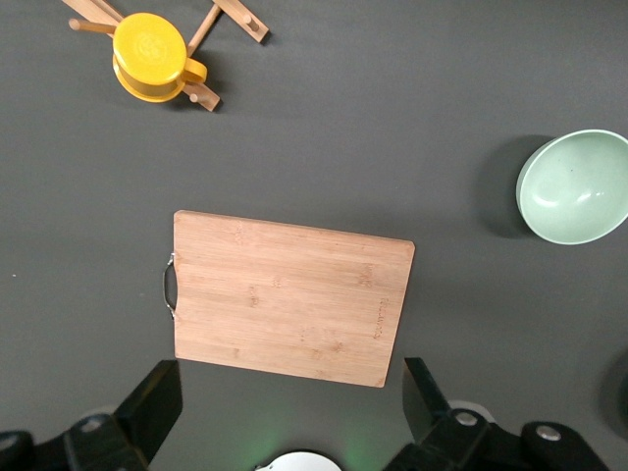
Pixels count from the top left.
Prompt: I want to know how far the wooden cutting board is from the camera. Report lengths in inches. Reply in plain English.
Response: The wooden cutting board sits about 22 in away.

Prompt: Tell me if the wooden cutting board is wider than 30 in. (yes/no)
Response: No.

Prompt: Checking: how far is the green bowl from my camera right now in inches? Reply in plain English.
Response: I'd estimate 19 in.

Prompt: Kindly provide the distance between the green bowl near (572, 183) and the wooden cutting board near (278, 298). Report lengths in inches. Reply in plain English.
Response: They're about 16 in apart.

